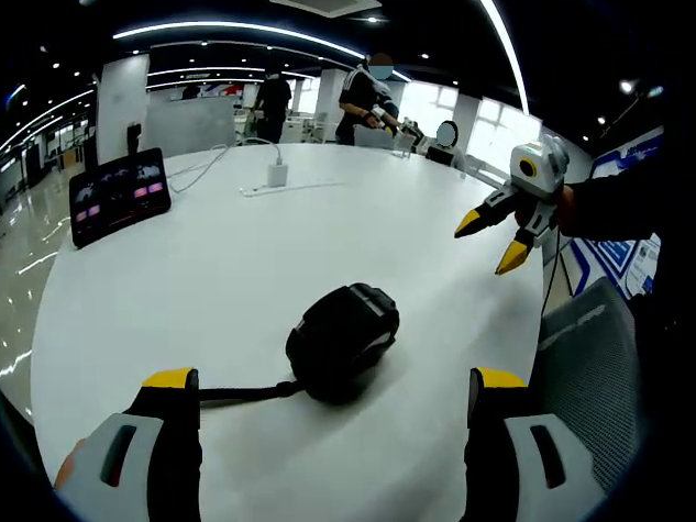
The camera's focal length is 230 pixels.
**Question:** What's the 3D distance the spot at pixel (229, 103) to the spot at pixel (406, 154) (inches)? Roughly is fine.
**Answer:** Around 48 in

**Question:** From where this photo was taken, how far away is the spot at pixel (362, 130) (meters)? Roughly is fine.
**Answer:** Around 1.38 m

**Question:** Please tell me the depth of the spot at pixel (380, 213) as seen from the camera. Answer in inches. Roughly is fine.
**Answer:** Around 20 in

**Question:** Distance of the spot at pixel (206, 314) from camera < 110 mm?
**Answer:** Nope

